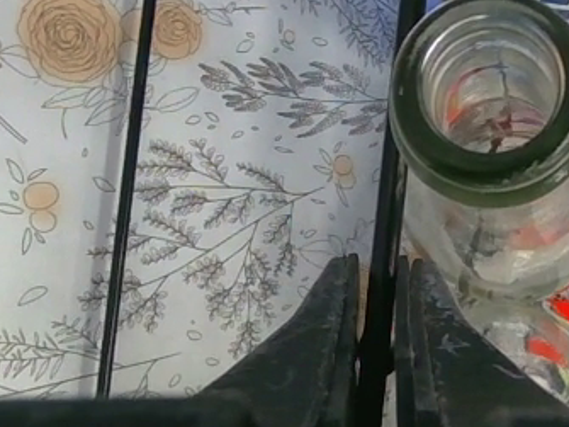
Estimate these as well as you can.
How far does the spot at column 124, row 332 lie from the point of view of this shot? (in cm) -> Approx. 32.2cm
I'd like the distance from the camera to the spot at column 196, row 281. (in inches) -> Approx. 13.2in
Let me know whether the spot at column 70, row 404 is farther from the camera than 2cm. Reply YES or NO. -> YES
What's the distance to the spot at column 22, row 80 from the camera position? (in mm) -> Approx. 300mm
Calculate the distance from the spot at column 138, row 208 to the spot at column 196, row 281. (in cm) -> Approx. 4.1cm
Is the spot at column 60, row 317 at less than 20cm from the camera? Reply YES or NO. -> NO
